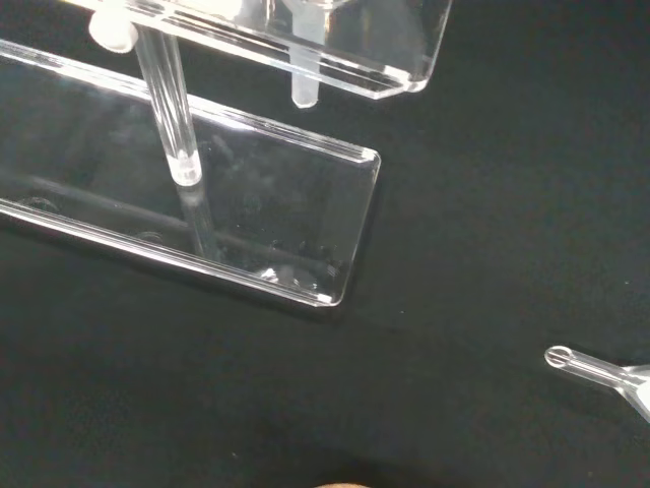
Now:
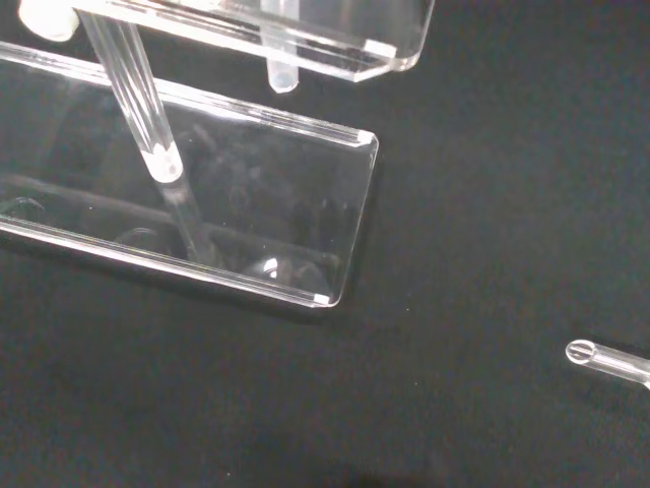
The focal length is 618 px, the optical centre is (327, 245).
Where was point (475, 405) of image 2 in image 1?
[461, 401]
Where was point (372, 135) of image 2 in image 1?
[375, 153]
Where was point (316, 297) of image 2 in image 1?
[319, 296]
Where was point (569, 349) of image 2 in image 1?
[548, 354]
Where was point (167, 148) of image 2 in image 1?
[189, 155]
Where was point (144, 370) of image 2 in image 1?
[159, 357]
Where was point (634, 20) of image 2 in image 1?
[618, 59]
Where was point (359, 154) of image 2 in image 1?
[362, 169]
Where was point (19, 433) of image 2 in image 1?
[40, 410]
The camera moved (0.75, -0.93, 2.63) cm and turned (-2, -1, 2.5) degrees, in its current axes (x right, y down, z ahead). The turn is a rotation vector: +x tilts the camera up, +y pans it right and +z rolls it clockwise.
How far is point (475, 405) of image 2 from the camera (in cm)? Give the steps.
In image 1: (461, 401)
Lens distortion: small
With the camera's turn undone = (461, 401) rotated by (2, 1, -2.5) degrees = (477, 373)
Parallax in y = 373 - 405 = -32 px
Pixels from centre = 373 - 245 = 128 px
Depth = (focal length * move down - pixels from centre * move ahead) / parallax = (618 * (-0.93) - 128 * 2.63) / (-32) = (-574.74 - 336.64) / (-32) = -911.38 / (-32) = 28.5 cm
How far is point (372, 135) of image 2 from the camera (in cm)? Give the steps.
In image 1: (375, 153)
Lens distortion: small
With the camera's turn undone = (375, 153) rotated by (2, 1, -2.5) degrees = (382, 128)
Parallax in x = 382 - 372 = 10 px
Pixels from centre = 382 - 327 = 55 px
Depth = (focal length * move right - pixels from centre * move ahead) / parallax = (618 * 0.75 - 55 * 2.63) / 10 = (463.5 - 144.65) / 10 = 318.85 / 10 = 31.9 cm
